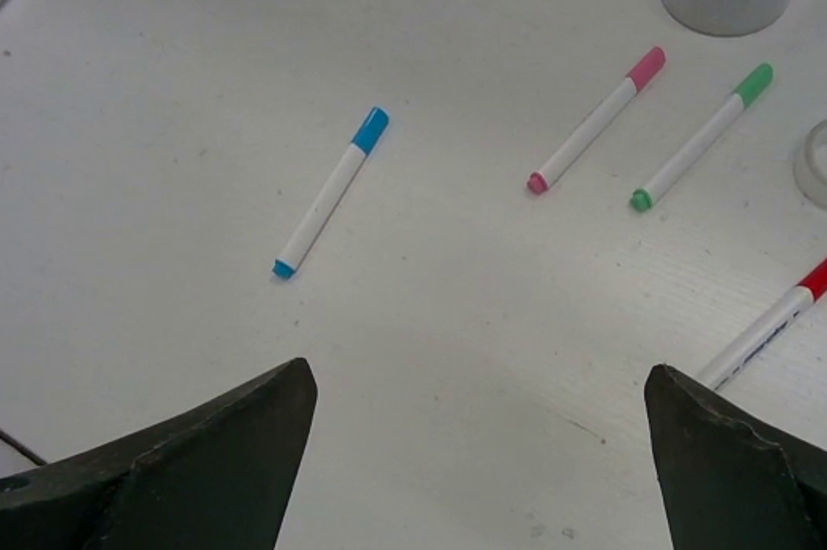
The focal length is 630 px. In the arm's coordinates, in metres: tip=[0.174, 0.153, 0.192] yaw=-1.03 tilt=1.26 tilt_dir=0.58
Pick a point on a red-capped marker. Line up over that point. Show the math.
Red-capped marker: at (724, 367)
Going straight down, the gripper lands at: (536, 471)
Error right in the image ≈ 0.098 m
Error up in the image ≈ 0.051 m
Image right, in the arm's axes = (cos(yaw), sin(yaw)) = (cos(-1.03), sin(-1.03)) = (0.515, -0.857)
Image up, in the arm's axes = (-sin(yaw), cos(yaw)) = (0.857, 0.515)
Move = error right × image right + error up × image up = 0.098 × (0.515, -0.857) + 0.051 × (0.857, 0.515) = (0.094, -0.058) m
Goal = tip + move = (0.174, 0.153) + (0.094, -0.058) = (0.268, 0.095) m
Length of the move = √(0.094² + (-0.058)²) = 0.110 m
Lined up before moving (within 0.02 m)? 0.110 ≥ 0.02, so no
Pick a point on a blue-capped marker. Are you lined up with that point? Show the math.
Blue-capped marker: at (368, 134)
Going straight down, the gripper lands at: (536, 471)
Error right in the image ≈ -0.102 m
Error up in the image ≈ 0.205 m
Image right, in the arm's axes = (cos(yaw), sin(yaw)) = (cos(-1.03), sin(-1.03)) = (0.515, -0.857)
Image up, in the arm's axes = (-sin(yaw), cos(yaw)) = (0.857, 0.515)
Move = error right × image right + error up × image up = -0.102 × (0.515, -0.857) + 0.205 × (0.857, 0.515) = (0.123, 0.193) m
Goal = tip + move = (0.174, 0.153) + (0.123, 0.193) = (0.297, 0.346) m
Length of the move = √(0.123² + 0.193²) = 0.229 m
Lined up (within 0.02 m)? 0.229 ≥ 0.02, so no
